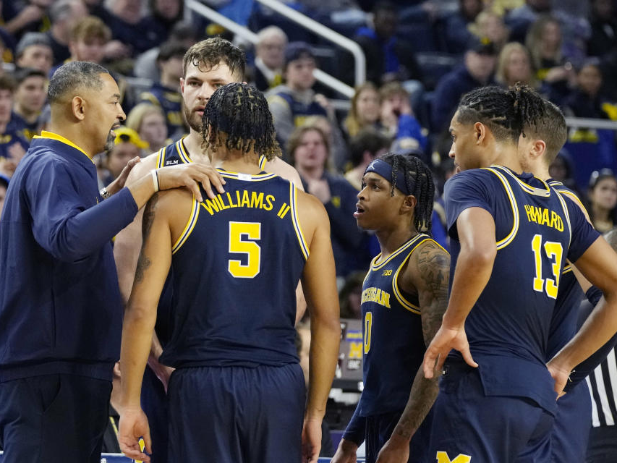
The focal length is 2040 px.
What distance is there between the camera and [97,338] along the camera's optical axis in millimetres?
8299

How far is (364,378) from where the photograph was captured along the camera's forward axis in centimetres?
901

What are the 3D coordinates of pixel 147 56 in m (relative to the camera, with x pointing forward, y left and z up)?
(21.33, 1.69, 1.83)

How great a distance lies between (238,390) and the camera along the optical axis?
746cm

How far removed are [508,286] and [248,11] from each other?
17.5 meters

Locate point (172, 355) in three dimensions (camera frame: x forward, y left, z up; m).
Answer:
(7.73, 0.52, -0.47)

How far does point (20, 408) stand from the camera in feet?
26.5

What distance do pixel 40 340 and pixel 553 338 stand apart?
2509 mm

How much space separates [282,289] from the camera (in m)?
7.77

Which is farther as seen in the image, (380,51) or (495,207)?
(380,51)

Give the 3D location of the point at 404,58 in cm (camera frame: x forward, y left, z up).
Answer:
(2598, -122, 219)

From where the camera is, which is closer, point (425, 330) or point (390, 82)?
point (425, 330)

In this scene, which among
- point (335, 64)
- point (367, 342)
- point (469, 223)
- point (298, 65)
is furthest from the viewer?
point (335, 64)

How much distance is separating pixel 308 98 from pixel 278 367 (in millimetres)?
13579

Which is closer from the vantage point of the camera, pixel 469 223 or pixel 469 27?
pixel 469 223

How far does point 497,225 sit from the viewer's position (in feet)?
25.9

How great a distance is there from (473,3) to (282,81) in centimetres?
755

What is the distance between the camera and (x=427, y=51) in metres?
29.1

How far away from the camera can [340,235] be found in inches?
719

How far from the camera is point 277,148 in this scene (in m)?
8.19

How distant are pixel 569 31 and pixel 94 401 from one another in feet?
69.1

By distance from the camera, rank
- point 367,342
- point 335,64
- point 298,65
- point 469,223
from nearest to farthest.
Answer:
point 469,223
point 367,342
point 298,65
point 335,64

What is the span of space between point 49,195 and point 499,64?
16110 millimetres
